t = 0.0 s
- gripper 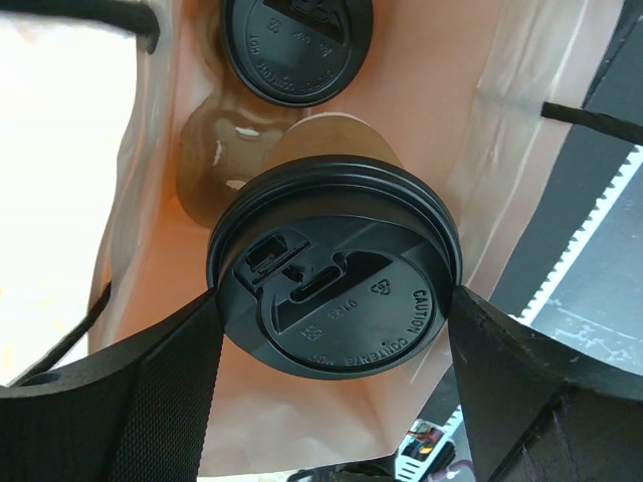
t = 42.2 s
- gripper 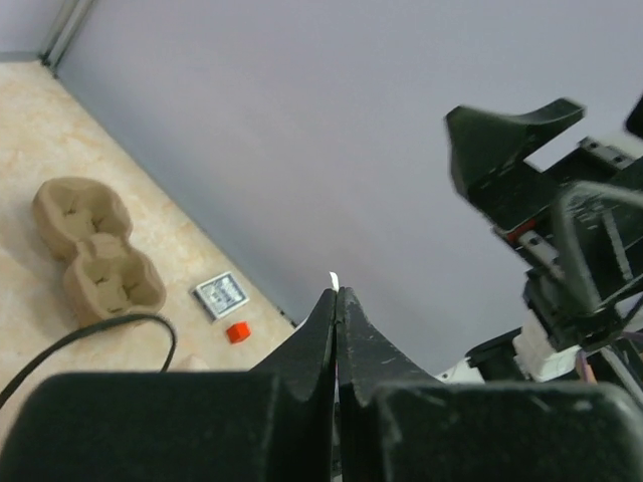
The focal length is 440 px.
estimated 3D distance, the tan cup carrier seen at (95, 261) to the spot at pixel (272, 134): 14.4 inches
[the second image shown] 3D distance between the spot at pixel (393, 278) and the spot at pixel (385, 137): 10.4 inches
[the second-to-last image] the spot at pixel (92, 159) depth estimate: 16.5 inches
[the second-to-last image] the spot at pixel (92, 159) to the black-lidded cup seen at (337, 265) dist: 14.7 inches
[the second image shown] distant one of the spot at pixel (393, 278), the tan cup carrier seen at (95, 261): the spot at pixel (393, 278)
